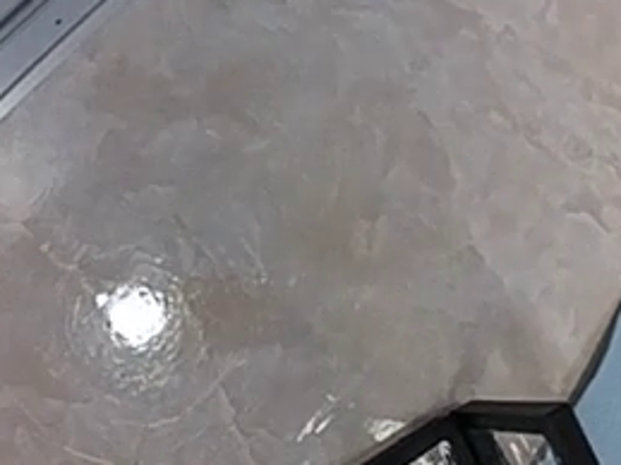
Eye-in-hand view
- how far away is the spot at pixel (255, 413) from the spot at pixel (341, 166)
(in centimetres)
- Roughly 9.6cm
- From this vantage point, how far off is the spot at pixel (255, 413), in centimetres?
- Roughly 29.0cm
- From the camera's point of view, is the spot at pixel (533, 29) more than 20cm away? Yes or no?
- Yes
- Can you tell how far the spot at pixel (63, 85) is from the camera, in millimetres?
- Roughly 282mm
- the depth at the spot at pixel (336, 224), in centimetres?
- Roughly 31.2cm
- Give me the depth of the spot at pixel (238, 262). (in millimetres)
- Roughly 296mm
